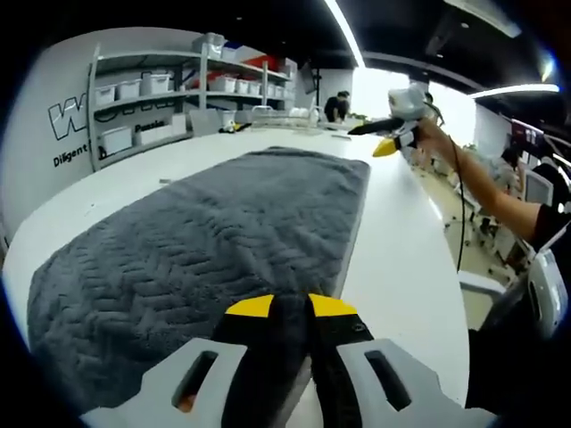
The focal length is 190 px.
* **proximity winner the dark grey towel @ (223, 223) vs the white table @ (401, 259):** the white table
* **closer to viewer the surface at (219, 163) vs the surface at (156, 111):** the surface at (219, 163)
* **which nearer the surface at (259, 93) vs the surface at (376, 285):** the surface at (376, 285)
